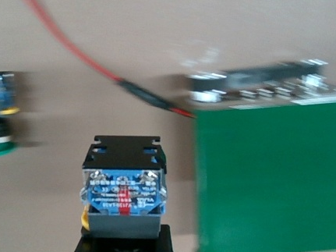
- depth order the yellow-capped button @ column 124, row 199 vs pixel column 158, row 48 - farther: pixel column 158, row 48
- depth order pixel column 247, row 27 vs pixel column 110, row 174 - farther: pixel column 247, row 27
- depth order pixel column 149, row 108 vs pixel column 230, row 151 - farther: pixel column 149, row 108
